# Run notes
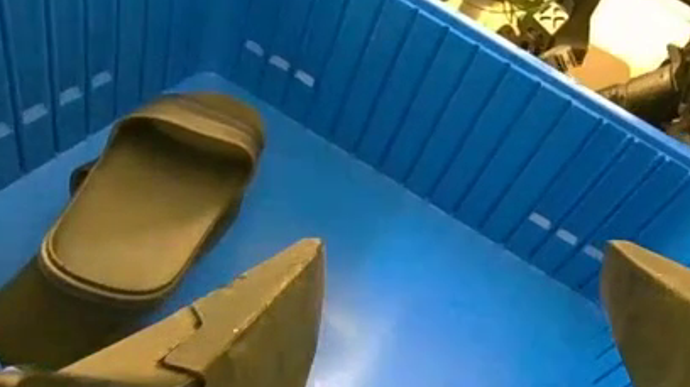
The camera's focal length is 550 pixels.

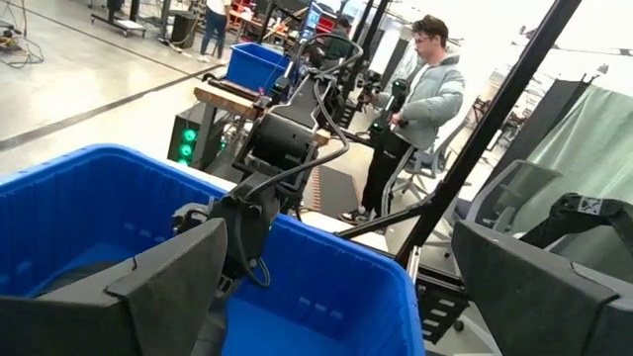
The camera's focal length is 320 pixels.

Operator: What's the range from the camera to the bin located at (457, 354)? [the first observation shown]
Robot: 478 mm
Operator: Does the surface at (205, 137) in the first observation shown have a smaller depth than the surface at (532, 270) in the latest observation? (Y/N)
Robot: N
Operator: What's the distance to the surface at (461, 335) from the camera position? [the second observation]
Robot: 1892 mm
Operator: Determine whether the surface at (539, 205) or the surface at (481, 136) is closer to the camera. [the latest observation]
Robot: the surface at (481, 136)
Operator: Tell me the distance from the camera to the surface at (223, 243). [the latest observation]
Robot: 102 mm
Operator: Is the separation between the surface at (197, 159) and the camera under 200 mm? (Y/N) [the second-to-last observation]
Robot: N
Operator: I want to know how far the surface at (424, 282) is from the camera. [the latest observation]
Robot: 859 mm
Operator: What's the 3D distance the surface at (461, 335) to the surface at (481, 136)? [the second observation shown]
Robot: 1660 mm
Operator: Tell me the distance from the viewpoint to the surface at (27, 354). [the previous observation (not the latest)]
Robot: 344 mm
